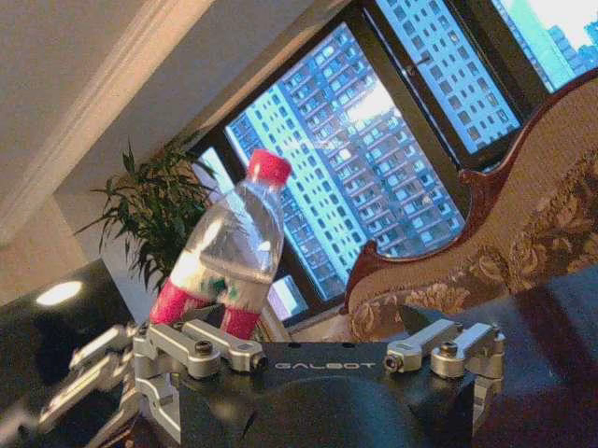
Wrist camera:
(1) Where along the depth axis is the point at (519, 119), counting from the camera in m? Roughly is fine.
Solution: I'd estimate 1.5m.
